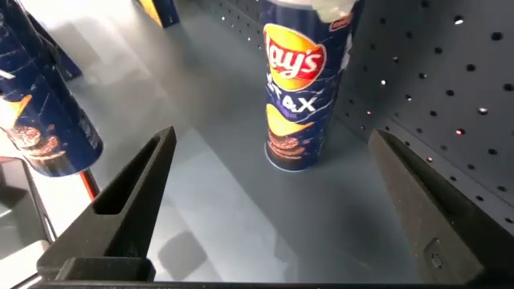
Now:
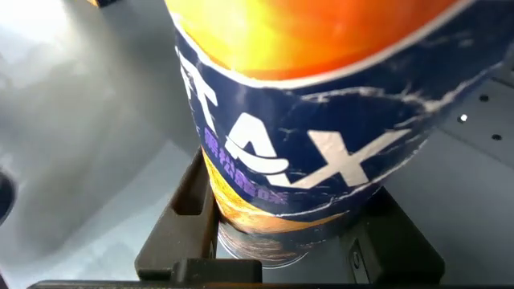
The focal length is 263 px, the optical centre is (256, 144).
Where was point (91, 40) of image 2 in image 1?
[155, 53]
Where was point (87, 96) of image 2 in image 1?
[148, 94]
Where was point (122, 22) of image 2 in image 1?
[177, 40]
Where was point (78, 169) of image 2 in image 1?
[138, 140]
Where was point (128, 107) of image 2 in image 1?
[172, 105]
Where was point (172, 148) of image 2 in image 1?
[194, 135]
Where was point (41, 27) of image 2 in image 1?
[125, 39]
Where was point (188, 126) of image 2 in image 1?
[206, 122]
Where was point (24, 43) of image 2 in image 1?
[114, 51]
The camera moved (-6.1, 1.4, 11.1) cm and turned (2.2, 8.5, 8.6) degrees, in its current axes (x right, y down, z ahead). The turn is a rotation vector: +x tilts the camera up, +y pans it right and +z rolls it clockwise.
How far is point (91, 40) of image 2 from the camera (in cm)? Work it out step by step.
Match in image 1: (155, 53)
Lens distortion: small
With the camera's turn undone = (155, 53) rotated by (-2.2, -8.5, -8.6) degrees = (96, 78)
Parallax in y = 78 − 40 = 38 px
Pixels from centre = 78 − 144 = -66 px
Depth = (focal length × move down − pixels from centre × move ahead) / parallax = (263 × 1.4 − (-66) × 11.1) / 38 = (368.2 − (-732.6)) / 38 = 1100.8 / 38 = 29.0 cm
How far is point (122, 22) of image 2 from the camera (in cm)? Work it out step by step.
Match in image 1: (177, 40)
Lens distortion: small
With the camera's turn undone = (177, 40) rotated by (-2.2, -8.5, -8.6) degrees = (119, 62)
Parallax in y = 62 − 22 = 40 px
Pixels from centre = 62 − 144 = -82 px
Depth = (focal length × move down − pixels from centre × move ahead) / parallax = (263 × 1.4 − (-82) × 11.1) / 40 = (368.2 − (-910.2)) / 40 = 1278.4 / 40 = 32.0 cm
